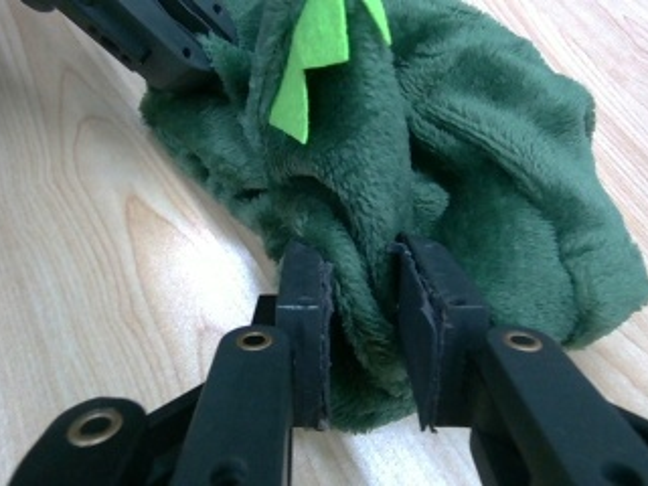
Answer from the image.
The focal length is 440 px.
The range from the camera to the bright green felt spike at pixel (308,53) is 93 mm.
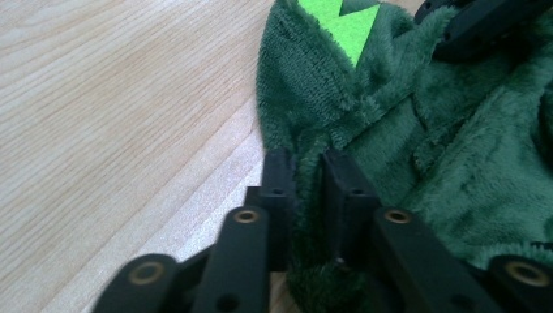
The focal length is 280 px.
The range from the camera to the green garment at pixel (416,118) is 108 mm.
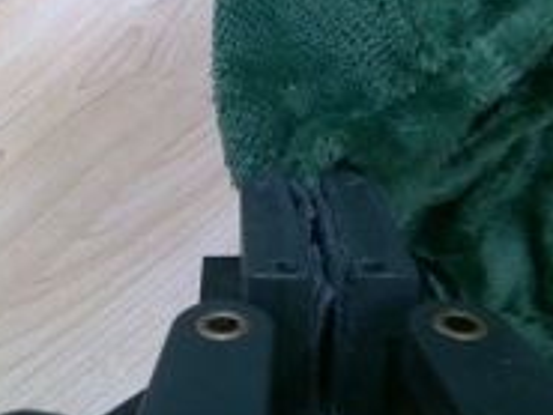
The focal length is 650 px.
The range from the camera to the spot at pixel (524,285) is 190 mm.
